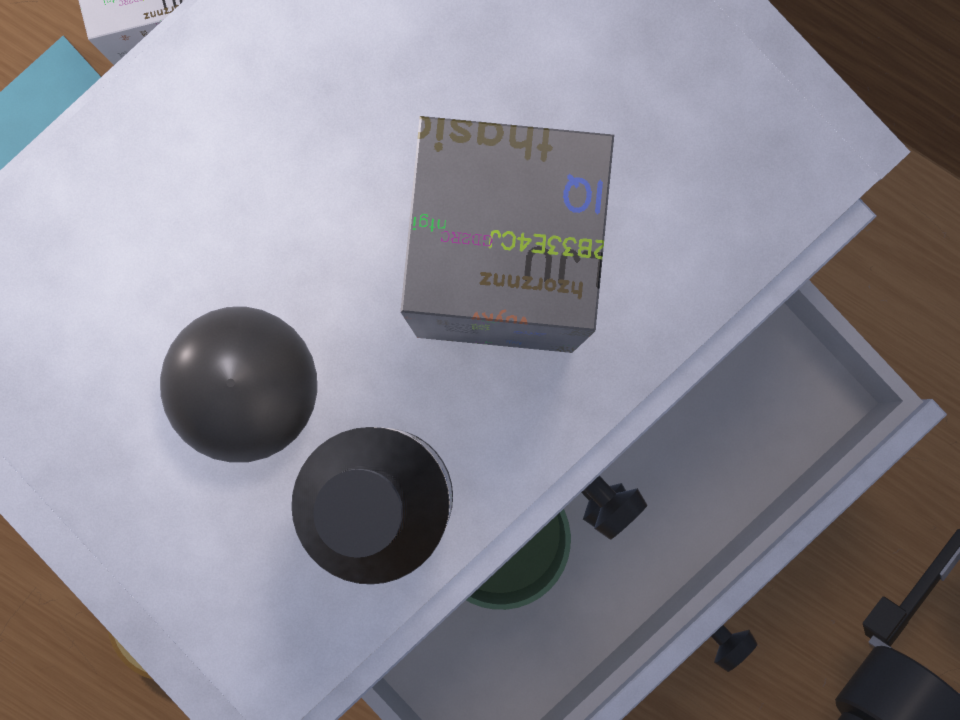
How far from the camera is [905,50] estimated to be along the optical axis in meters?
2.567

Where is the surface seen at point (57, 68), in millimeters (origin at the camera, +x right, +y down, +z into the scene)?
(-303, -209, 1701)

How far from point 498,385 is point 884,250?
28.31 inches

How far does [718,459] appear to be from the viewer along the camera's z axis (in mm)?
1419

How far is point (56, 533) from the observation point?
1.040 meters

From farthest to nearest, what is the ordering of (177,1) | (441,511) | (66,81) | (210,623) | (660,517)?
(66,81), (177,1), (660,517), (210,623), (441,511)

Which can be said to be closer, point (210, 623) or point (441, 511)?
point (441, 511)

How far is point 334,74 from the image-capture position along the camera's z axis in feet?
3.435

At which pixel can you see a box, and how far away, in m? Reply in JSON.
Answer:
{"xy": [506, 234], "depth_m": 0.828}

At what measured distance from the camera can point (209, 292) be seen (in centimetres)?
104.4

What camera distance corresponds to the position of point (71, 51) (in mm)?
1701

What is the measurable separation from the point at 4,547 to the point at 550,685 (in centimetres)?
47.5

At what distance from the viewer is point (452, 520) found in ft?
3.414

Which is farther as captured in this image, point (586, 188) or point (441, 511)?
point (441, 511)

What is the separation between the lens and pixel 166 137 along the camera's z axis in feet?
3.433

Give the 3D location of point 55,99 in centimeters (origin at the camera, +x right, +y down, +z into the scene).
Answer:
(-30.4, -18.7, 170.0)

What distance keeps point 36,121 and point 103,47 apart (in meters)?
0.165

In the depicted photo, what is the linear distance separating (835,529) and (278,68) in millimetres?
771
